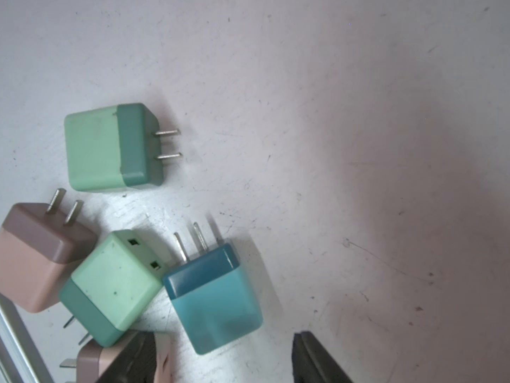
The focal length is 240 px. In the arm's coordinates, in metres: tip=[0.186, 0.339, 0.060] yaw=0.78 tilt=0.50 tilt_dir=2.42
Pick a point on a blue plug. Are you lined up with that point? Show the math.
Blue plug: at (208, 286)
Spot straight below the gripper: (232, 318)
Gap right in the picture ≈ -0.013 m
Gap up in the picture ≈ 0.015 m
Picture right, in the arm's axes = (cos(yaw), sin(yaw)) = (cos(0.78), sin(0.78)) = (0.711, 0.703)
Picture up, in the arm's axes = (-sin(yaw), cos(yaw)) = (-0.703, 0.711)
Move = gap right · picture right + gap up · picture up = -0.013 · (0.711, 0.703) + 0.015 · (-0.703, 0.711) = (-0.020, 0.002) m
New position = tip + move = (0.186, 0.339) + (-0.020, 0.002) = (0.166, 0.341) m
Length of the move = √((-0.020)² + 0.002²) = 0.02010 m
Lined up (within 0.02 m)? 0.02010 ≥ 0.02, so no
